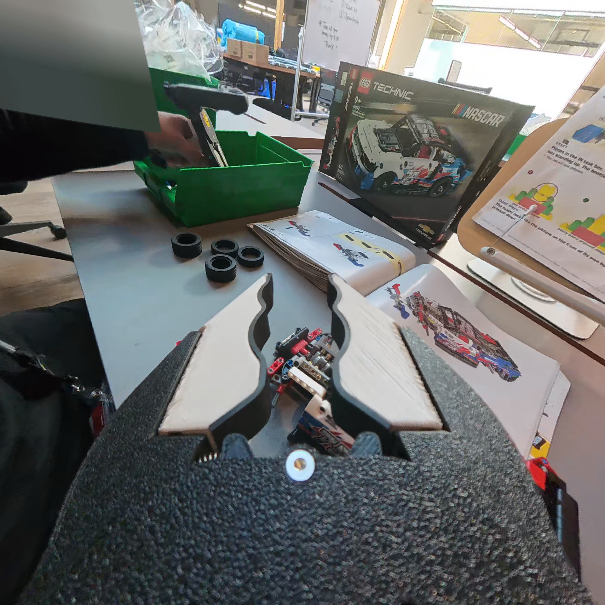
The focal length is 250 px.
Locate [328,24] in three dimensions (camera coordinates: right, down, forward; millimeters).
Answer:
(256, -2709, 2473)

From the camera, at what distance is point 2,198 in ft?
5.045

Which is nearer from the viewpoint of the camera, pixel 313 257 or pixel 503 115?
pixel 313 257

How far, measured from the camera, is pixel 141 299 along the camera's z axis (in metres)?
0.321

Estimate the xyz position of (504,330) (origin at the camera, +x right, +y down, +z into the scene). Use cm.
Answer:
(32.4, 4.4, 40.8)

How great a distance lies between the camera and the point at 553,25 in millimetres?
4491

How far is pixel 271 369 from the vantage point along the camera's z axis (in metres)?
0.252

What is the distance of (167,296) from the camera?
1.088 ft

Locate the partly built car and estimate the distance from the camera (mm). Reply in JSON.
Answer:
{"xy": [307, 359], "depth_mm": 267}

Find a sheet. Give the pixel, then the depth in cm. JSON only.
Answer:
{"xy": [557, 202], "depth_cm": 39.8}

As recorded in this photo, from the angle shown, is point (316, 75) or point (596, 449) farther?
point (316, 75)

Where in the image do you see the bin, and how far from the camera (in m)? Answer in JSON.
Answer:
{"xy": [228, 193], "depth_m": 0.453}

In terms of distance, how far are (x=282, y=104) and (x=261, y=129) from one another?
9.906 feet

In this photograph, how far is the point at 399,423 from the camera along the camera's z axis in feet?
0.209

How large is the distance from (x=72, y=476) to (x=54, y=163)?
0.429 m

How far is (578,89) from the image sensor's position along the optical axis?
433.9 cm

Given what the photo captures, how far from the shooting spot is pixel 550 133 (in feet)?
1.324

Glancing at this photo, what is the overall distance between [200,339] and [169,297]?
0.279 meters

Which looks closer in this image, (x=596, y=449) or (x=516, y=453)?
(x=516, y=453)

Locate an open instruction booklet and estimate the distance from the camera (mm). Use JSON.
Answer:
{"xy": [330, 245], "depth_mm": 435}

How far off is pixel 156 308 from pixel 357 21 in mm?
3742
